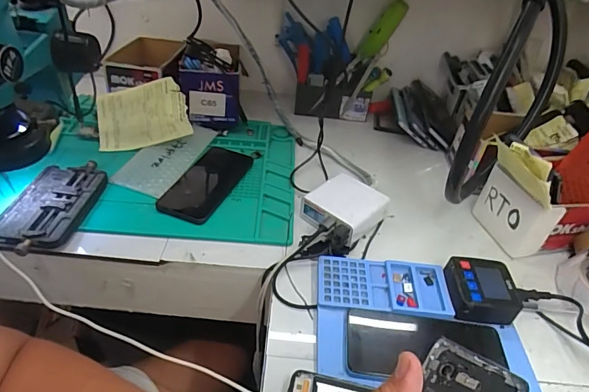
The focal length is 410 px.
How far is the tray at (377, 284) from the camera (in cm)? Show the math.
Opposite edges: (316, 279), (449, 292)
Actual size ≈ 15.4 cm
Size in pixels = sqrt((449 - 316)^2 + (292 - 279)^2) = 134 px
Distance from the camera = focal length * actual size / size in pixels = 410 * 15.4 / 134 = 47.1 cm
